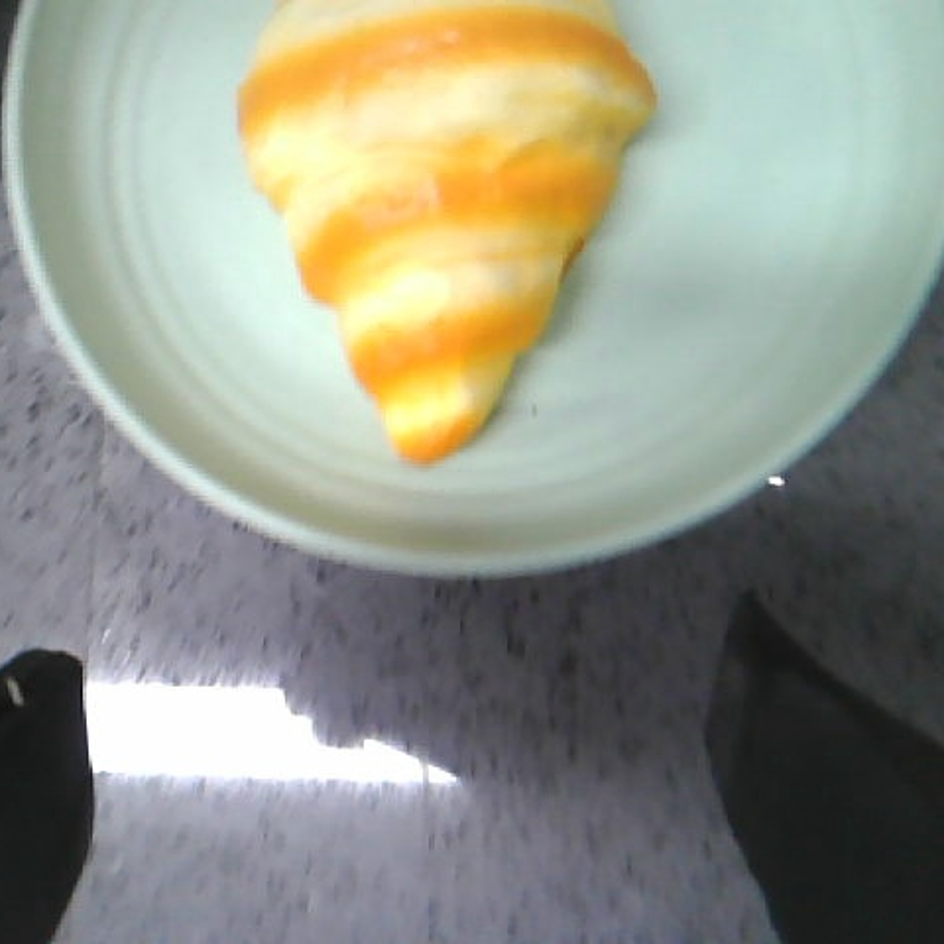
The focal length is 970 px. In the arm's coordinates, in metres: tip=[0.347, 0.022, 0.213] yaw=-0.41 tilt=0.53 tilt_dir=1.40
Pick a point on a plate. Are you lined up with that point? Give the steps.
Plate: pixel (760, 266)
Going straight down, the gripper lands at: (458, 661)
Offset right in the picture ≈ 0.068 m
Offset up in the picture ≈ 0.083 m
Picture right, in the arm's axes = (cos(yaw), sin(yaw)) = (cos(-0.41), sin(-0.41)) = (0.917, -0.399)
Picture up, in the arm's axes = (-sin(yaw), cos(yaw)) = (0.399, 0.917)
Move = offset right * picture right + offset up * picture up = 0.068 * (0.917, -0.399) + 0.083 * (0.399, 0.917) = (0.095, 0.049) m
Goal = tip + move = (0.347, 0.022) + (0.095, 0.049) = (0.442, 0.071) m
Length of the move = sqrt(0.095^2 + 0.049^2) = 0.107 m
Lined up (within 0.02 m)? 0.107 >= 0.02, so no
